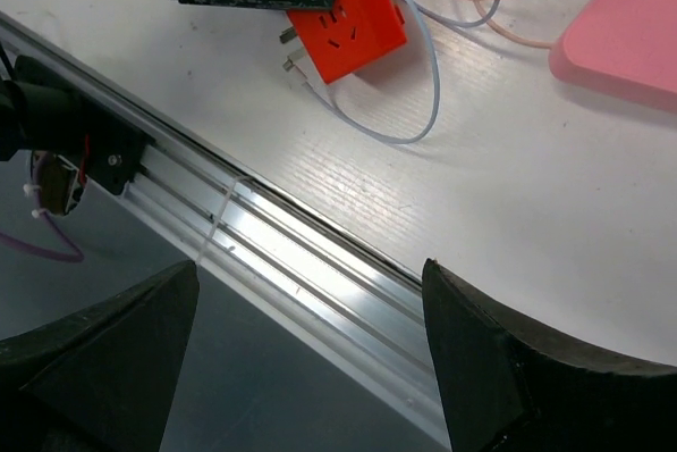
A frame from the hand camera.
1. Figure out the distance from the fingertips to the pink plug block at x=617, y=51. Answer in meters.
0.206m.
